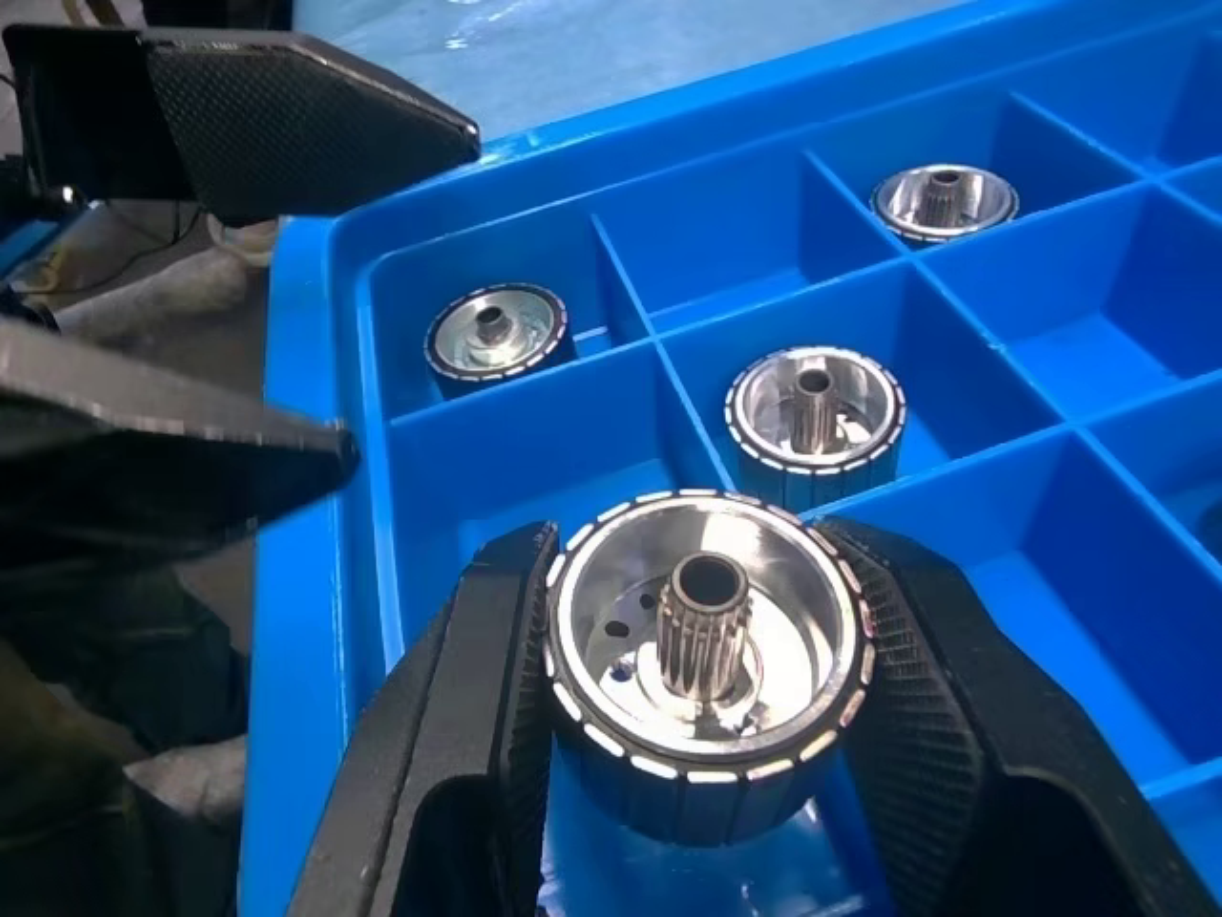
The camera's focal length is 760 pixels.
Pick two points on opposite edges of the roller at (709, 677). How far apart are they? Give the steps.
Actual size ≈ 4.5 cm
Edges: (709, 491), (709, 845)
Size in pixels = 845 - 491 = 354 px
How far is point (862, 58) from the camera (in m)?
0.171
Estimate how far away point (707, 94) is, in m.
0.174
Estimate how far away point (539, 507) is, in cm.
16.6
